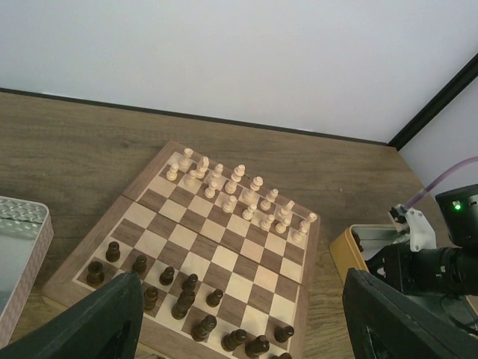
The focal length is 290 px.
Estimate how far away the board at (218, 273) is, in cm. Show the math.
Actual size ≈ 28.5 cm
Edges: (102, 218), (306, 315)
Apparent size = sqrt((306 - 102)^2 + (315 - 218)^2) = 226 px
Distance from the camera = focal length * actual size / apparent size = 290 * 28.5 / 226 = 36.6 cm
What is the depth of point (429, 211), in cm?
69.2
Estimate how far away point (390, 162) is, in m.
0.777
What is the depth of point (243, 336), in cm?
29.7
